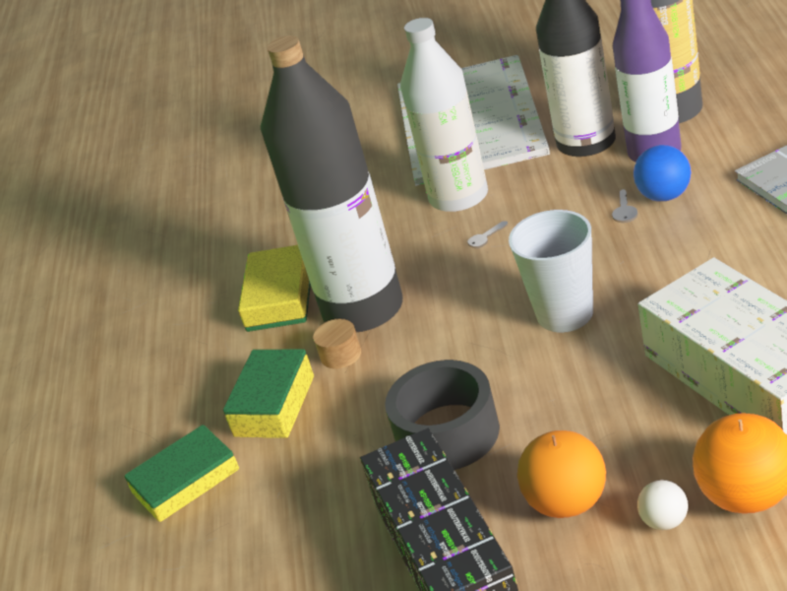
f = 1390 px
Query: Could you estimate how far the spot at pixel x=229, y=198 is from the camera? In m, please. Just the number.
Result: 1.68
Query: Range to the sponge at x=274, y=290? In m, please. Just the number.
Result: 1.46
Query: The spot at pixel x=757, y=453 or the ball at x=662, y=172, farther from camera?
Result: ball at x=662, y=172
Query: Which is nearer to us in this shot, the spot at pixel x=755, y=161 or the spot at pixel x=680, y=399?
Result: spot at pixel x=680, y=399
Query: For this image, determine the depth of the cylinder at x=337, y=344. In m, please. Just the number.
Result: 1.37
